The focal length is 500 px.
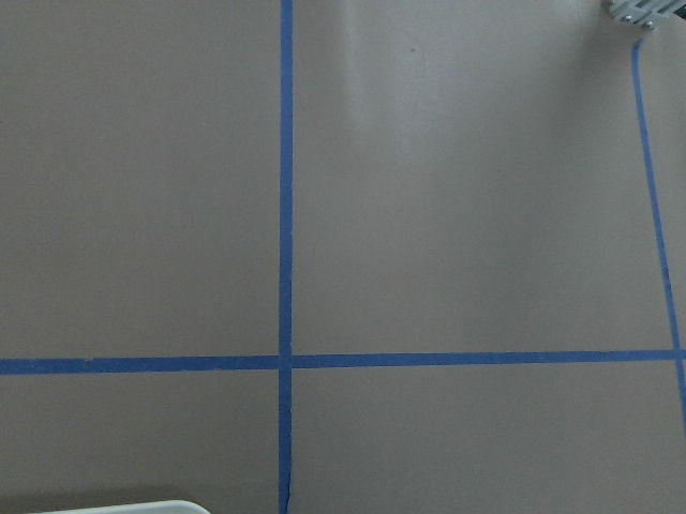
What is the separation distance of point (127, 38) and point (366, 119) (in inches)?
7.85

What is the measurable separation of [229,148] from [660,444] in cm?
47.9

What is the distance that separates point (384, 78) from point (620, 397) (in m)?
0.369

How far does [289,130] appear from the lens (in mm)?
411

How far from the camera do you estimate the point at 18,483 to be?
1.015ft

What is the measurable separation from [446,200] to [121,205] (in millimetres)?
267

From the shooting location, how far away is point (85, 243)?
0.347 metres

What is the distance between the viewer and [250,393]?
0.364 m

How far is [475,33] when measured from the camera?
49.2cm

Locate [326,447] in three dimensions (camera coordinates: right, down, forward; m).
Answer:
(-0.013, 0.140, 0.374)

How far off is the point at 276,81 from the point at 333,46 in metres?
0.067

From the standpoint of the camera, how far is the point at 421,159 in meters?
0.446

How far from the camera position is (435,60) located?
0.471 meters

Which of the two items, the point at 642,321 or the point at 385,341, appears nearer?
the point at 385,341

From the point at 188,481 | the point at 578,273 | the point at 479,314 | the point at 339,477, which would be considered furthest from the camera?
the point at 578,273

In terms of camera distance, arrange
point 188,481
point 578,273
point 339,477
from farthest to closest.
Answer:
1. point 578,273
2. point 339,477
3. point 188,481

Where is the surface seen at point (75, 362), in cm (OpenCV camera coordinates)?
(-17.9, 6.8, 33.2)

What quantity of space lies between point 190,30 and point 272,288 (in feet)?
0.716

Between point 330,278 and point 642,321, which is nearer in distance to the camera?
point 330,278

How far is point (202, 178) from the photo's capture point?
1.249 ft

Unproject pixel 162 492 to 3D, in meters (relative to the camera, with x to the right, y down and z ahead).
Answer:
(-0.122, 0.156, 0.334)

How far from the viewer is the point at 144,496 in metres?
0.330
